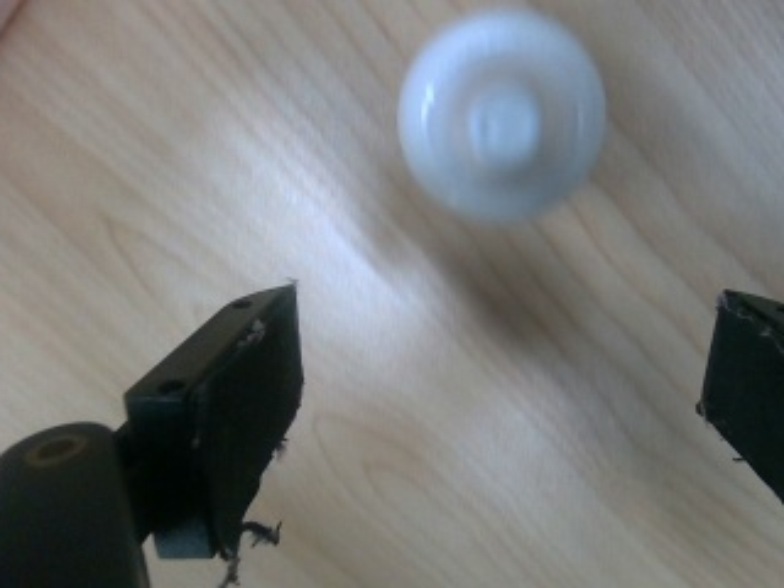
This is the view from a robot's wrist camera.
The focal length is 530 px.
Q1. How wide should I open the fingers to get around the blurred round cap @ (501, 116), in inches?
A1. 1.9

